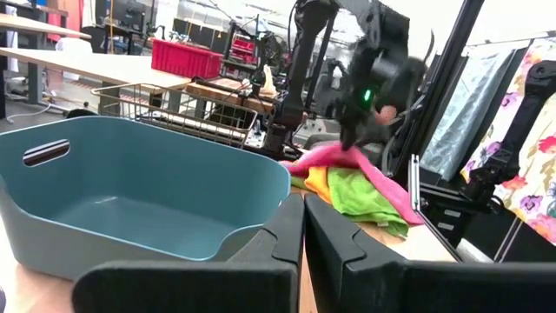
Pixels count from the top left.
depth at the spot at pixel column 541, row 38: 232 centimetres
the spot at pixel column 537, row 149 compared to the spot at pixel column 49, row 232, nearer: the spot at pixel column 49, row 232
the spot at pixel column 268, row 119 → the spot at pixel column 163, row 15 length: 476 centimetres
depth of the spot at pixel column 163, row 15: 453 centimetres
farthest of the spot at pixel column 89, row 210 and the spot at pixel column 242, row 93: the spot at pixel column 242, row 93
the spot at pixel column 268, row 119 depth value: 76 centimetres
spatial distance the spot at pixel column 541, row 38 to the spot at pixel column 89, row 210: 330 centimetres
